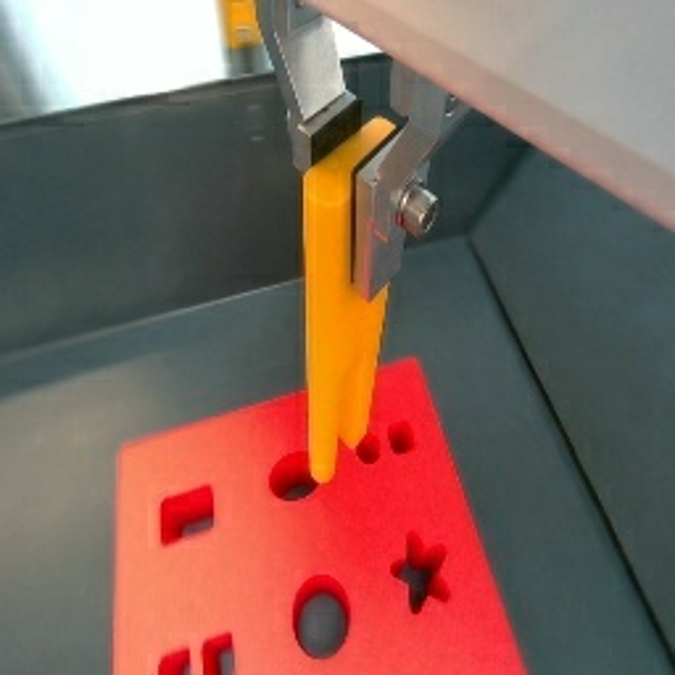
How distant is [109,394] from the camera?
1.201 ft

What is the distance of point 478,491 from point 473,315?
0.449 ft

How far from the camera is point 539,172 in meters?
0.404

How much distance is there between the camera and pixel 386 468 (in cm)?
28.7

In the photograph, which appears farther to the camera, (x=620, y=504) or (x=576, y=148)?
(x=620, y=504)

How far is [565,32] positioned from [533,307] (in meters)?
0.357

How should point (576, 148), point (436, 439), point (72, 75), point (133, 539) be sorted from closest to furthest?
point (576, 148), point (133, 539), point (436, 439), point (72, 75)

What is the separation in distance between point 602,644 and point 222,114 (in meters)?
0.408

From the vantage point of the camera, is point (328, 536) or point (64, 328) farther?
point (64, 328)

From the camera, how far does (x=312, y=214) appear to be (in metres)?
0.128

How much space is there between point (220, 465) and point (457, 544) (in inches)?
6.47

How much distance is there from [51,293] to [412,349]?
0.329 meters

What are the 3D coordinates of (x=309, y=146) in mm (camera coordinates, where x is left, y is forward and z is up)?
(6, 122, 43)

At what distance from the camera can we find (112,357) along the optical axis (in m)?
0.383

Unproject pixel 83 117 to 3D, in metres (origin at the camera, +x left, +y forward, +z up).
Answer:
(0.184, 0.303, 0.123)

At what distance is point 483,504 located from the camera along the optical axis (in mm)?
325

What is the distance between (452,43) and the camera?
7.1 centimetres

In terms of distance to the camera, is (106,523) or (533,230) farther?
(533,230)

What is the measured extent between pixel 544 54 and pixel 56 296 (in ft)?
1.349

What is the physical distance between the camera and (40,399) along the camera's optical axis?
36.2cm

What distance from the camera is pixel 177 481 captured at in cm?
28.2

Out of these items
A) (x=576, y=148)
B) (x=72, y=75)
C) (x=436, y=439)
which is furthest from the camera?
(x=72, y=75)

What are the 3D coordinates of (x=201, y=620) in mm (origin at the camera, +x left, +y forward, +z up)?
(77, 244, -127)
